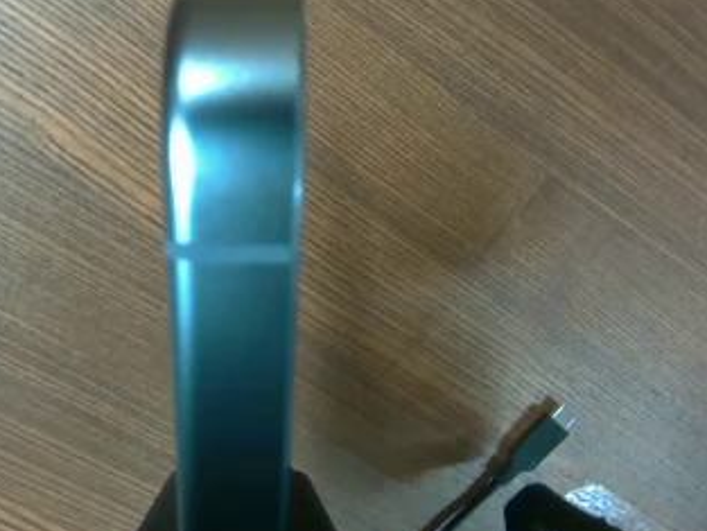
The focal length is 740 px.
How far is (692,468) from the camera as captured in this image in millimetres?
347

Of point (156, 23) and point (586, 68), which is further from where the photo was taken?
point (586, 68)

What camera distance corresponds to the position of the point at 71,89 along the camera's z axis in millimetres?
237

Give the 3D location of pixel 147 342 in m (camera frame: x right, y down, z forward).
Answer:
(-0.077, 0.029, 0.265)

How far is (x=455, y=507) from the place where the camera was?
1.046 ft

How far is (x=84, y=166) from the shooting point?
0.801 ft

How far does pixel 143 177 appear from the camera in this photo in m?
0.251

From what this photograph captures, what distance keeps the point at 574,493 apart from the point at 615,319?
78 mm

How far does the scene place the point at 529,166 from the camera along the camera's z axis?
291 mm

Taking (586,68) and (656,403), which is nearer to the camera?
(586,68)

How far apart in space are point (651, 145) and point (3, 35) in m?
0.244

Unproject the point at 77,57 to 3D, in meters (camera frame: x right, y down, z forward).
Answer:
(-0.093, -0.071, 0.235)

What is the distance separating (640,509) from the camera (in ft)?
1.132

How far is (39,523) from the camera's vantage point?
270 millimetres

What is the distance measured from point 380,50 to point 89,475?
0.632 ft

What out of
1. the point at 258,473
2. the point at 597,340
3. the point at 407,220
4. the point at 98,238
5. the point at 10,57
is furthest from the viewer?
the point at 597,340

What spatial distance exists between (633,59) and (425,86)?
0.082 metres

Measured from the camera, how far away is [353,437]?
0.977 feet

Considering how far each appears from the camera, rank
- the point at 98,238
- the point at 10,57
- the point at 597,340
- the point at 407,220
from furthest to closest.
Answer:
the point at 597,340, the point at 407,220, the point at 98,238, the point at 10,57

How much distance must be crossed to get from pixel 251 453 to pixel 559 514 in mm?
227

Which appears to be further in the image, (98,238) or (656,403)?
(656,403)

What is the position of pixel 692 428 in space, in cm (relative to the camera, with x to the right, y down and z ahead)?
(14.4, 7.0, 34.2)

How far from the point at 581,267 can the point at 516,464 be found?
0.284 ft
